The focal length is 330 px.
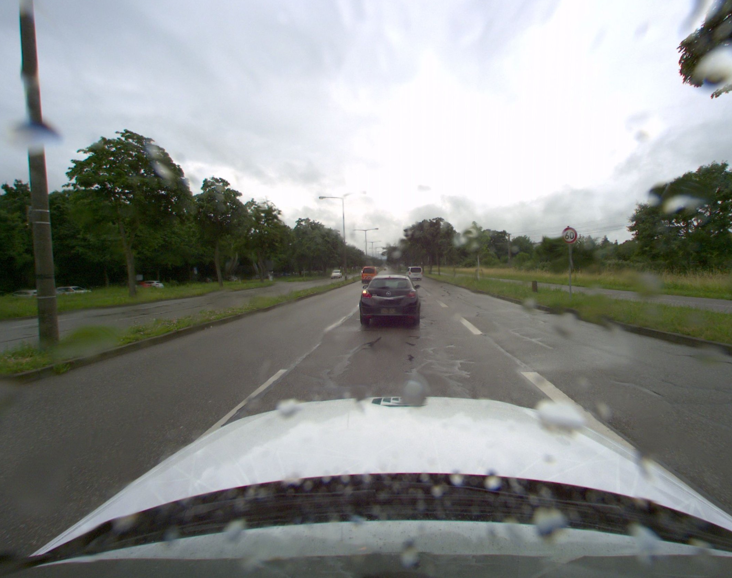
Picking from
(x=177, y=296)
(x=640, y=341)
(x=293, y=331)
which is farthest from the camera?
(x=177, y=296)

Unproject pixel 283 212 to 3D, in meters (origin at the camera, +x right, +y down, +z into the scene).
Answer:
(-11.65, -10.93, 49.03)

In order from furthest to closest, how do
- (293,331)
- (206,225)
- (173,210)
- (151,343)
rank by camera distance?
(206,225) > (173,210) > (293,331) > (151,343)

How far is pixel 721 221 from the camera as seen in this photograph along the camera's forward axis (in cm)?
2663

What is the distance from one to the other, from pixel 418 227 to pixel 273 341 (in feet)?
190

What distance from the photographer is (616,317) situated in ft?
28.9

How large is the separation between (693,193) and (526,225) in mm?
29271

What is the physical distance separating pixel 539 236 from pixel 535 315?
10.1ft

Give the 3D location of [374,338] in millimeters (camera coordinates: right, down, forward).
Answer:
(233, 1198, 8370)

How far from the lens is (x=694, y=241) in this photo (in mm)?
27801

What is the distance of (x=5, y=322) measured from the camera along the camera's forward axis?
16172mm

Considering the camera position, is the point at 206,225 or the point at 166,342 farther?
the point at 206,225

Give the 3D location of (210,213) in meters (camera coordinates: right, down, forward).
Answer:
(-14.62, -7.22, 32.95)

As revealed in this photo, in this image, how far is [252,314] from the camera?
1230 cm

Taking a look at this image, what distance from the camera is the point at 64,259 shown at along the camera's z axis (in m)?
44.5

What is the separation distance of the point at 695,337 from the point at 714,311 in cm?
362

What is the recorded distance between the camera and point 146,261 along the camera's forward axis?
56020 mm

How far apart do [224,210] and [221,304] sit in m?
24.0

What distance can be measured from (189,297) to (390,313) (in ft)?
83.5

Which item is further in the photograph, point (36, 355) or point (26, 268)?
point (26, 268)

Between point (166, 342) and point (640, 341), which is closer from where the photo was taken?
point (640, 341)

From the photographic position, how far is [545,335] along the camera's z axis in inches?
293

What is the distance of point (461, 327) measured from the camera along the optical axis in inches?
342
